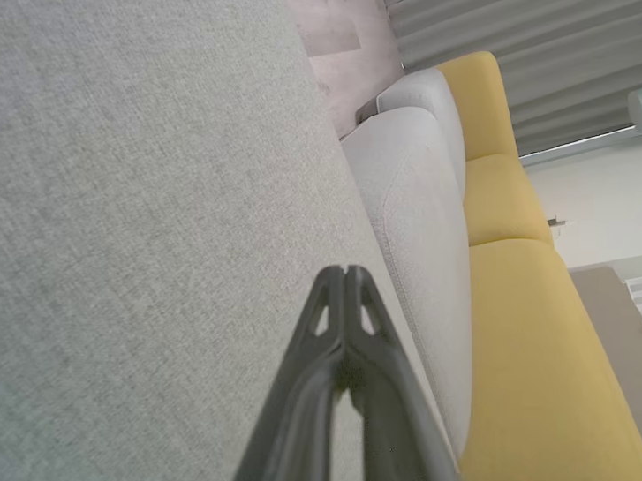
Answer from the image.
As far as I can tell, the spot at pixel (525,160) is 3.28 m from the camera.
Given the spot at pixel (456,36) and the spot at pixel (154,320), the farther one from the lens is the spot at pixel (456,36).
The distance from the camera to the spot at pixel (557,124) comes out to 3.20 m.
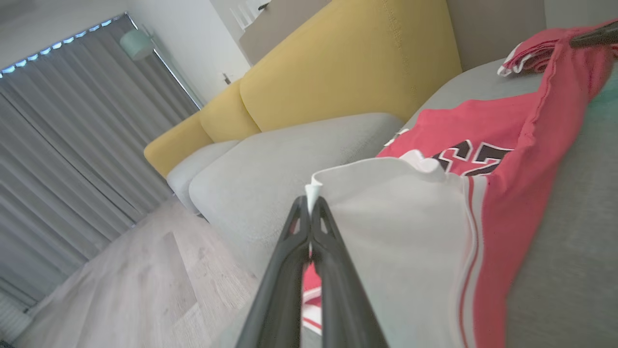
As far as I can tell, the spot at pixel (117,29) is 2.57 m from the camera.
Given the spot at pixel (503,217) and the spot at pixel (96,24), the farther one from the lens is the spot at pixel (96,24).
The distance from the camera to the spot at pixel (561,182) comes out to 0.20 m.
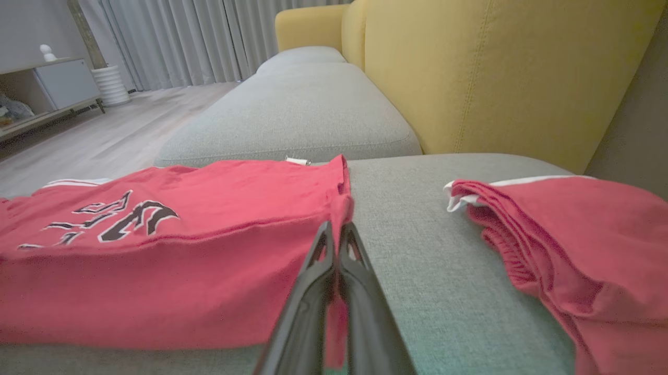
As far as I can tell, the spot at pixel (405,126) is 0.52 m from the camera.
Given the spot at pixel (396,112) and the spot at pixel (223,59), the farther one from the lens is the spot at pixel (223,59).
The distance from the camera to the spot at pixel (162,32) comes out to 2.82 m.
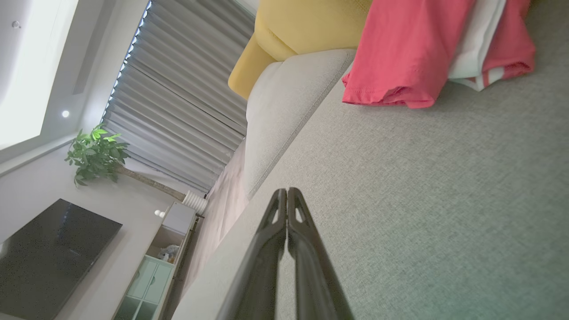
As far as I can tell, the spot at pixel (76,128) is 3.27 m from the camera.
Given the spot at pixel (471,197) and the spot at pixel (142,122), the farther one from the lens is the spot at pixel (142,122).
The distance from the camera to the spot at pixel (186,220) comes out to 2.86 m.
